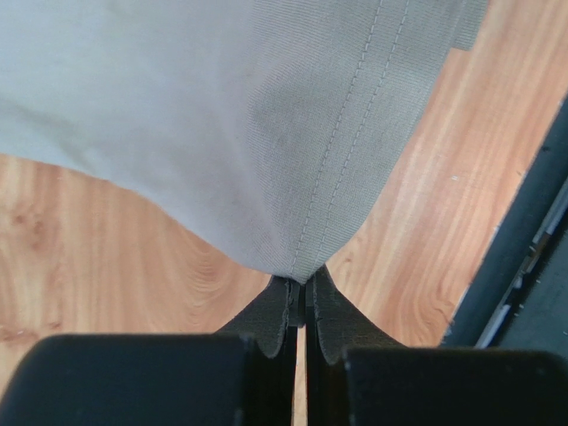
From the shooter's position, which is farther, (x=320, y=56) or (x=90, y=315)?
(x=90, y=315)

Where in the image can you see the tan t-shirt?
(312, 133)

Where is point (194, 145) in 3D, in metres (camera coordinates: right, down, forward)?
(-0.047, -0.036, 0.207)

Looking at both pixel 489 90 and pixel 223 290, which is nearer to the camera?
pixel 489 90

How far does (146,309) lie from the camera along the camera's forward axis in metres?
0.26

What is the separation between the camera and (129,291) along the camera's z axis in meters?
0.25

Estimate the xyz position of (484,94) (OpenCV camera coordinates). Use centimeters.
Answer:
(10.5, -6.2, 19.5)

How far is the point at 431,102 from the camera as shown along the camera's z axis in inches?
7.81

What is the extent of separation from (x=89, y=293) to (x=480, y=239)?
250 mm

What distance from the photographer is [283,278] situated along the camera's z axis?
4.49 inches

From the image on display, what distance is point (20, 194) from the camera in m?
0.23

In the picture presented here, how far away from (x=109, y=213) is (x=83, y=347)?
0.22 m

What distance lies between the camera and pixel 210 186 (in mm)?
213

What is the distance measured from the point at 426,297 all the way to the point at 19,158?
0.844ft

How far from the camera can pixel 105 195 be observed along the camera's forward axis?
230 mm

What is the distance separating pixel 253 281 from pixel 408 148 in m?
0.12

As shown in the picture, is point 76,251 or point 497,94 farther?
point 76,251

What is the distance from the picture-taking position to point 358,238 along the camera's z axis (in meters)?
0.23
